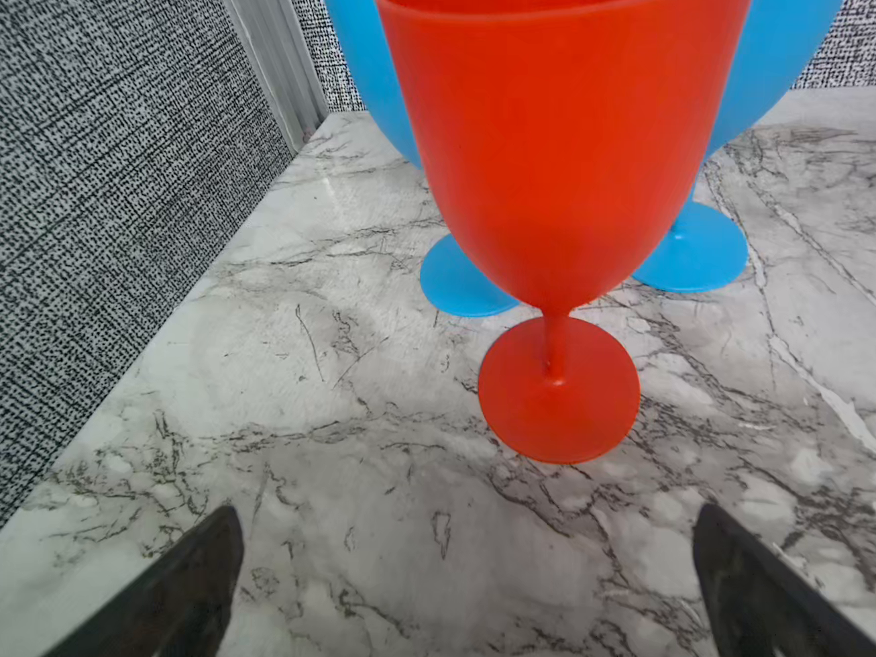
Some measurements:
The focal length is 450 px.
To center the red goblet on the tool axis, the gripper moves 1.7 cm to the right and 8.9 cm up.
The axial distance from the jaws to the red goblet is 2.0 cm.
